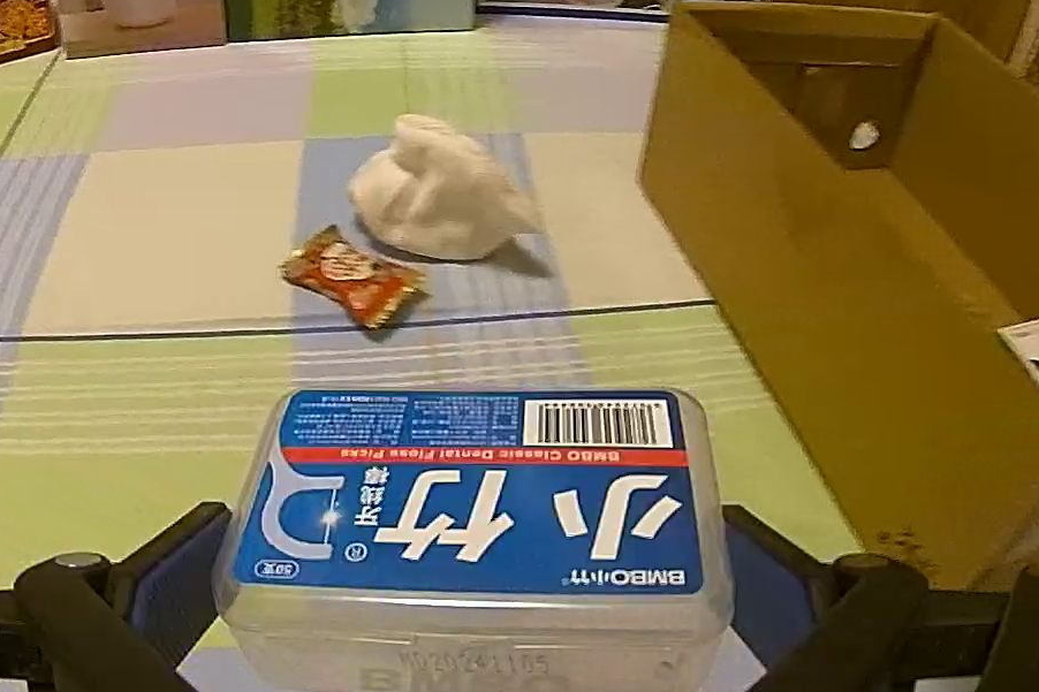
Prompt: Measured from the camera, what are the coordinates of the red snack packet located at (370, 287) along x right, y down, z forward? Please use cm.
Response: (-5.3, -0.9, 41.4)

